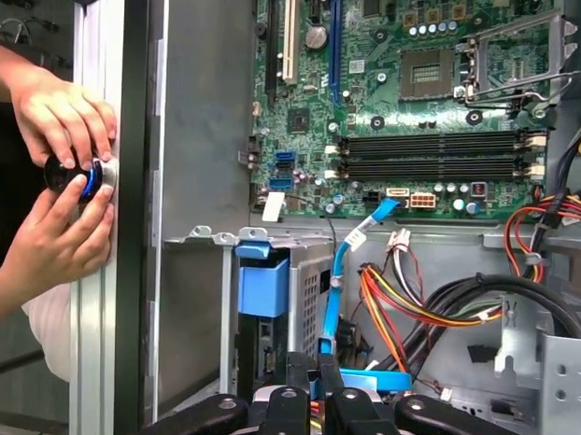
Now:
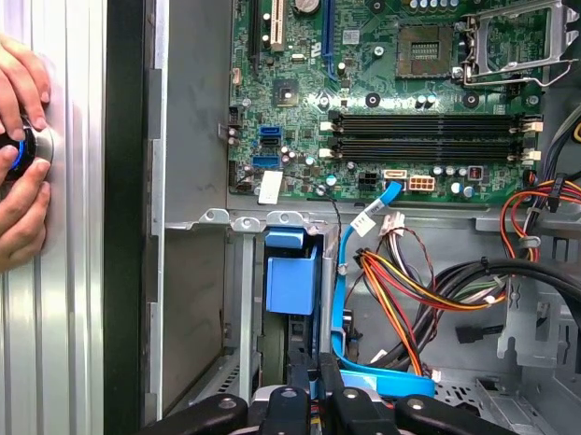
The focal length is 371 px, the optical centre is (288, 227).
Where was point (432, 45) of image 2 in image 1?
[434, 67]
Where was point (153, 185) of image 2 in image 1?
[153, 206]
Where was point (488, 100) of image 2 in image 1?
[493, 116]
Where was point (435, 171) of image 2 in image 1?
[436, 188]
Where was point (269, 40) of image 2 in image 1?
[282, 76]
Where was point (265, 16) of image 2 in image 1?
[279, 55]
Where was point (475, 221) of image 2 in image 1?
[483, 238]
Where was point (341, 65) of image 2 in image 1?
[345, 93]
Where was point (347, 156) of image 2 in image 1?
[352, 176]
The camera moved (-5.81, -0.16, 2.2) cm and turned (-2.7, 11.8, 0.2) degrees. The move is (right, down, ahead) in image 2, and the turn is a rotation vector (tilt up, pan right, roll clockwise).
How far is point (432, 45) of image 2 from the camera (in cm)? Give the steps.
Match in image 1: (434, 67)
Lens distortion: small
Corrected for the turn = (434, 67) rotated by (2.7, -11.8, -0.2) degrees = (353, 55)
Parallax in x = 353 - 432 = -79 px
Pixels from centre = 353 - 288 = 65 px
Depth = (focal length * move right - pixels from centre * move ahead) / parallax = (371 * (-5.81) - 65 * 2.2) / (-79) = (-2155.51 - 143) / (-79) = -2298.51 / (-79) = 29.1 cm
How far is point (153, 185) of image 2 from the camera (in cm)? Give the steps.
Match in image 1: (153, 206)
Lens distortion: small
Corrected for the turn = (153, 206) rotated by (2.7, -11.8, -0.2) degrees = (57, 186)
Parallax in x = 57 - 153 = -96 px
Pixels from centre = 57 - 288 = -231 px
Depth = (focal length * move right - pixels from centre * move ahead) / parallax = (371 * (-5.81) - (-231) * 2.2) / (-96) = (-2155.51 - (-508.2)) / (-96) = -1647.31 / (-96) = 17.2 cm
